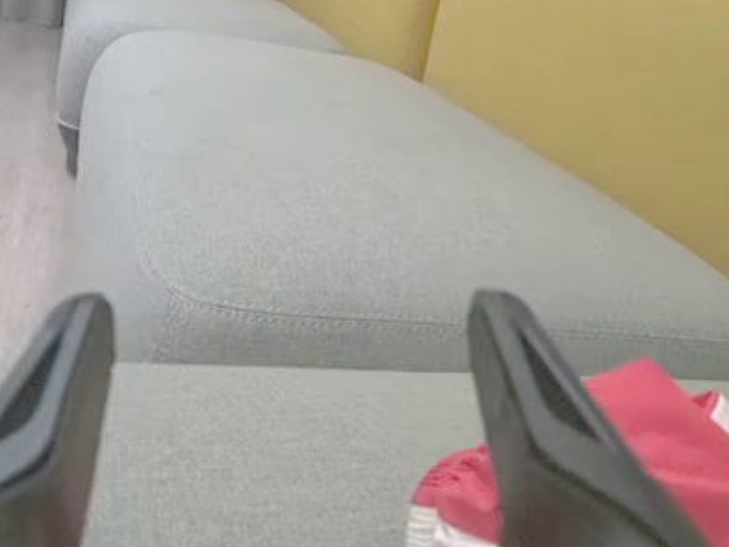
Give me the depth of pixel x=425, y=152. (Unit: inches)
37.1 inches
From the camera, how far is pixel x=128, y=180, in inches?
31.4 inches
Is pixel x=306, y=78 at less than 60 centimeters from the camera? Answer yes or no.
No
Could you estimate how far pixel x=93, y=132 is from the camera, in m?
1.116 meters
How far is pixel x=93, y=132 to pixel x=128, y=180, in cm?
35.7 centimeters
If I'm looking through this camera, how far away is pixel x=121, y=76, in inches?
47.1 inches
